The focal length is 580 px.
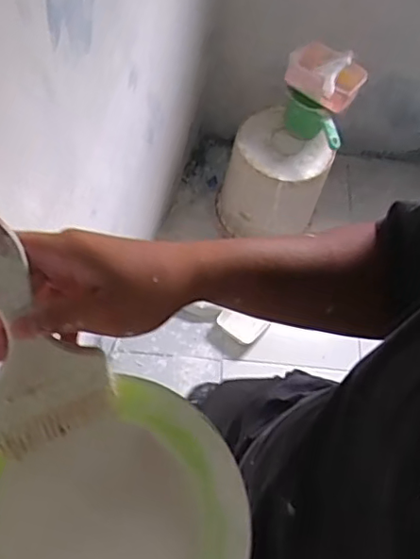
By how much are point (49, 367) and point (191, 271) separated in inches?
4.72

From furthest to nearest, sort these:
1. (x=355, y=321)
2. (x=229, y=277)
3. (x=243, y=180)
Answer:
(x=243, y=180) → (x=355, y=321) → (x=229, y=277)

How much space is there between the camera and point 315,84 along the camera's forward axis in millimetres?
1554

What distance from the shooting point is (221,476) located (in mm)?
428

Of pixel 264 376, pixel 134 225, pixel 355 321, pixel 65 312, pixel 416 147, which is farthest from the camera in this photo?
pixel 416 147

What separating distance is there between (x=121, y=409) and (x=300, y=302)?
163 millimetres

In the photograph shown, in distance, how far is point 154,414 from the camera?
1.450ft

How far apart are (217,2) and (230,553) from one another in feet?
4.36

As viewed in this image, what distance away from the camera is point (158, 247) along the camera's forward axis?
39.5 centimetres

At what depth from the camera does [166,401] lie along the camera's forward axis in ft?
1.46

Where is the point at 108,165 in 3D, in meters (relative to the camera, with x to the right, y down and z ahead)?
(-0.200, -0.223, 1.116)

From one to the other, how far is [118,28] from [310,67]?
76.2 cm

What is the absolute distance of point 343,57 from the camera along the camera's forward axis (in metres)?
1.52

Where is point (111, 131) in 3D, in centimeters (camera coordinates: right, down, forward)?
(-18.7, -28.2, 108.4)

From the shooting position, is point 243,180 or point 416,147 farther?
point 416,147

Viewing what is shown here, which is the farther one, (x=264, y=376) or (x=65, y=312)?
(x=264, y=376)

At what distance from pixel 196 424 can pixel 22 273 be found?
7.17 inches

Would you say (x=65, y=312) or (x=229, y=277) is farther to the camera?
(x=229, y=277)

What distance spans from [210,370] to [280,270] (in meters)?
1.29

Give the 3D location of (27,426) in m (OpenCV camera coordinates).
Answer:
(-0.133, 0.107, 0.413)

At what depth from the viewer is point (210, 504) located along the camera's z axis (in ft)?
1.39

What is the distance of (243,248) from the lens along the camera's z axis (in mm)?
416

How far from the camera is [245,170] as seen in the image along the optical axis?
63.49 inches
